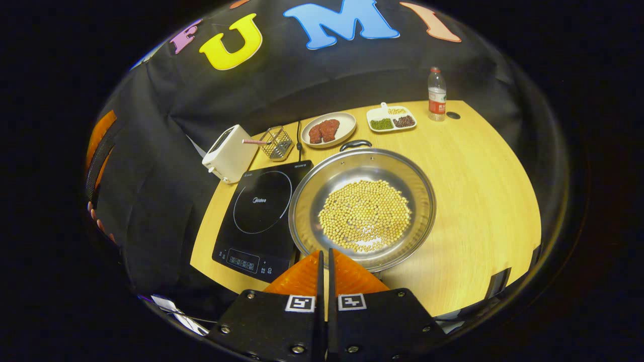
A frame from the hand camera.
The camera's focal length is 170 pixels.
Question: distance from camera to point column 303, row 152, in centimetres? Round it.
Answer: Roughly 56 cm.

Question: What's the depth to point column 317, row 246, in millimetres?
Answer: 277 mm from the camera.

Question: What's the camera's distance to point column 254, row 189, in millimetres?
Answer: Around 433 mm.

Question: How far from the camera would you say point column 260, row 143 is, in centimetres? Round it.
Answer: About 49 cm from the camera.

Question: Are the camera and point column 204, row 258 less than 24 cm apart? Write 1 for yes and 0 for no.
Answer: 0

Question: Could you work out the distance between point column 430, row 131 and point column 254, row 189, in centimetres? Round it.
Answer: Around 57 cm.

